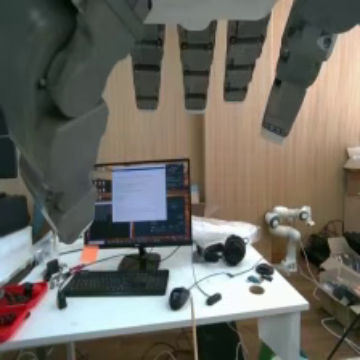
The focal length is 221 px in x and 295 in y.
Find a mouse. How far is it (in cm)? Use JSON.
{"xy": [179, 298], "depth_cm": 80.5}
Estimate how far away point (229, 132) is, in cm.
269.9
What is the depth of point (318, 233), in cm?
290.6
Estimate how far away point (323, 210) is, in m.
2.942
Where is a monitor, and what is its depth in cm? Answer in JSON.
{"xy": [138, 203], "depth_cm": 110.5}
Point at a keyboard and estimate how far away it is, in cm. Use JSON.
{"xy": [116, 282], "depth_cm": 95.4}
